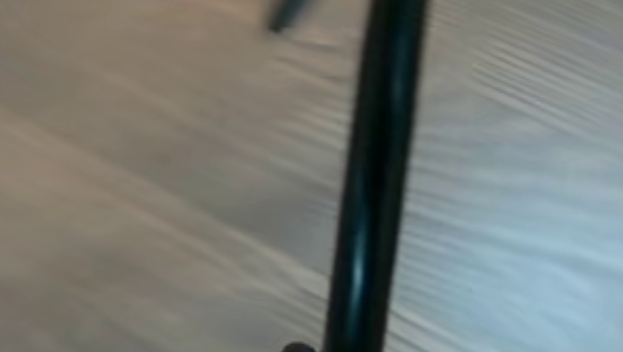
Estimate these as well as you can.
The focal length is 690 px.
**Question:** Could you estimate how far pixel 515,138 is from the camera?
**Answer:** Close to 36.7 cm.

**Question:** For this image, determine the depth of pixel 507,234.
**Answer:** It's roughly 35.8 cm from the lens.

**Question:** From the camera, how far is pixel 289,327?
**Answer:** Estimated at 36.1 cm.

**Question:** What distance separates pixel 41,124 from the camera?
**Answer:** About 39.5 cm.

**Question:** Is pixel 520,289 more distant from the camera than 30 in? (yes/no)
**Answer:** no

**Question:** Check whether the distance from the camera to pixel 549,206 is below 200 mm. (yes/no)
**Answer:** no

